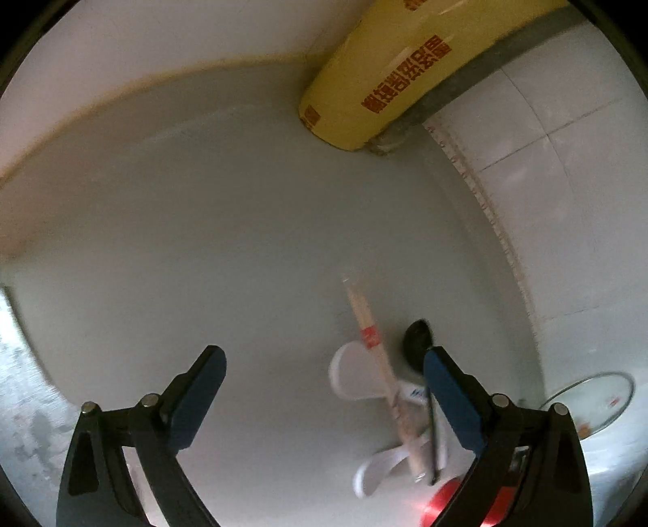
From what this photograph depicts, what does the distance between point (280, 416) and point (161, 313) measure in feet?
0.33

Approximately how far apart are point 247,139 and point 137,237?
11.9 cm

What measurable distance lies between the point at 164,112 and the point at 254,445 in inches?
9.41

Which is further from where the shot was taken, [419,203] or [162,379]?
[419,203]

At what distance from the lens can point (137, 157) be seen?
5.08 inches

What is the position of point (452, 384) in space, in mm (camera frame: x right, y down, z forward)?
(47, 38, 75)

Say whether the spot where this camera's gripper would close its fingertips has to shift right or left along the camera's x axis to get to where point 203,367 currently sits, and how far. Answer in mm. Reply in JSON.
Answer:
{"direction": "left", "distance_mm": 45}

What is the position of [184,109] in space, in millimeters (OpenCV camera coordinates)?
(-104, -126, 133)

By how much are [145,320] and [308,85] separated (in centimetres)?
25.5

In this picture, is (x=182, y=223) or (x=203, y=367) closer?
(x=203, y=367)

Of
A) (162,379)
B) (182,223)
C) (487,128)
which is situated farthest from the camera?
(487,128)

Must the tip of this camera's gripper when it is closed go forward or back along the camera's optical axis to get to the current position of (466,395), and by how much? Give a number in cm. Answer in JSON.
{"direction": "back", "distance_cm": 6.4}

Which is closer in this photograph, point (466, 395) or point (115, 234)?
point (466, 395)

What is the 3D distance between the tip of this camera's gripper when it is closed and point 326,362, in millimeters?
49

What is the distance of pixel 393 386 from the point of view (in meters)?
0.17

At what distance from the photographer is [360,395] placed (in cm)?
16.1

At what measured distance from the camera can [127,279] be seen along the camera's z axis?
11.9 centimetres

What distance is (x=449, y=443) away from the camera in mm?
217

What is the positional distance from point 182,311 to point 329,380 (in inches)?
4.36

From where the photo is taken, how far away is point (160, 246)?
0.13 metres

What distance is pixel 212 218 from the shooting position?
0.503 feet

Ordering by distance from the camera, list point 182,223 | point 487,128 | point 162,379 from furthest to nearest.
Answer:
point 487,128 → point 182,223 → point 162,379

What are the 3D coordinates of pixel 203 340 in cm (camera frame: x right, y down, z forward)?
(-7.2, 3.8, 13.5)

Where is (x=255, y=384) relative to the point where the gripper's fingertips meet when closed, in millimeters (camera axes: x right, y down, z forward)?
(-43, 33, 14)

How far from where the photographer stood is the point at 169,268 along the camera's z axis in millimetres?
134

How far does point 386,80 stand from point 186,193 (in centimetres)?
17.4

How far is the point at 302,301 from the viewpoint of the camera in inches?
6.81
